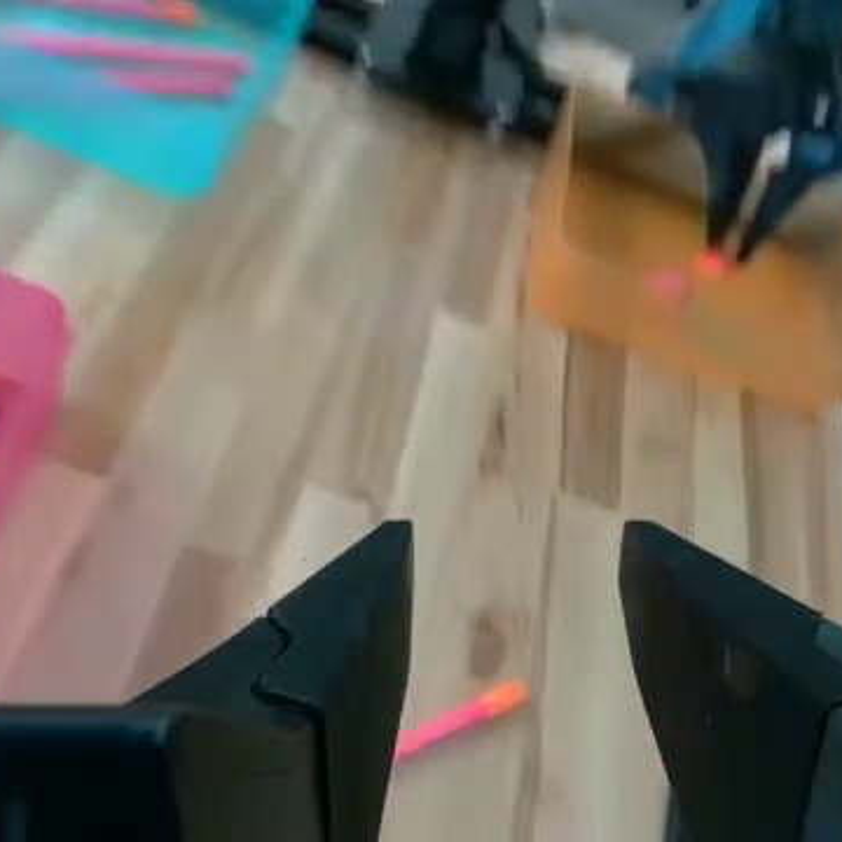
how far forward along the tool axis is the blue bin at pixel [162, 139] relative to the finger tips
363 mm
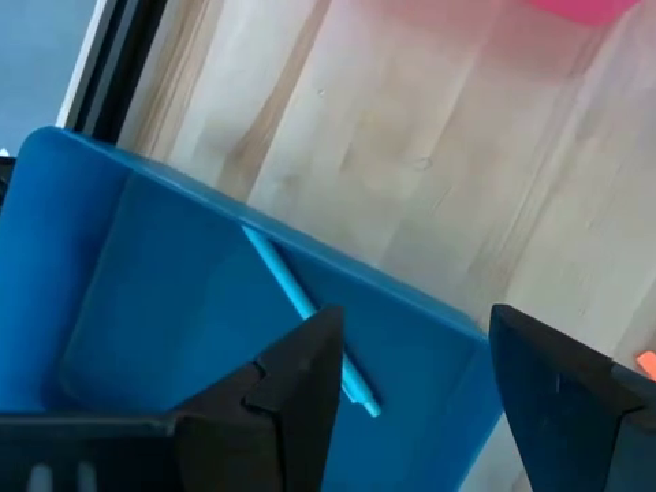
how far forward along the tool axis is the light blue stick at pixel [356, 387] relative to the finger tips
112 mm
